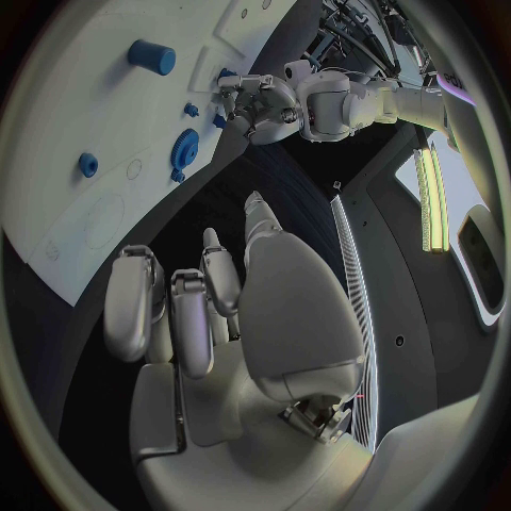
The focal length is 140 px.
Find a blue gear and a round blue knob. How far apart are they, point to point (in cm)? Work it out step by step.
Blue gear: pixel (185, 149), depth ≈ 19.3 cm
Round blue knob: pixel (192, 111), depth ≈ 14.9 cm
Offset in the image plane ≈ 3.2 cm
Depth offset = 19.3 - 14.9 = 4.4 cm
Total distance = sqrt(offset in the image plane^2 + depth offset^2) = sqrt(3.2^2 + 4.4^2) = 5.4 cm
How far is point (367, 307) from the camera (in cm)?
113.6
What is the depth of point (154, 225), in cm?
28.4
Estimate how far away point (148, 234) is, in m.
0.273
